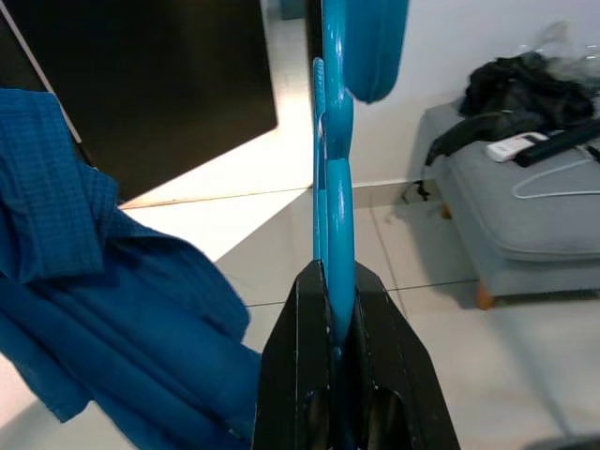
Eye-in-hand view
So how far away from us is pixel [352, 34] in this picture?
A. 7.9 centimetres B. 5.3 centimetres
A

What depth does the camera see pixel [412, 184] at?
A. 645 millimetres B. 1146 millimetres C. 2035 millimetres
B

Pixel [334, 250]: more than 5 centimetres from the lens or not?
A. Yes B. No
A

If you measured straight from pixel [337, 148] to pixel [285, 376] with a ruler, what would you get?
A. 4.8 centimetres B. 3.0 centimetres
A

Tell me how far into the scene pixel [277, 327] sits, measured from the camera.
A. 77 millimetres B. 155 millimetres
A

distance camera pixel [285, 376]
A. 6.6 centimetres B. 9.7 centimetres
A

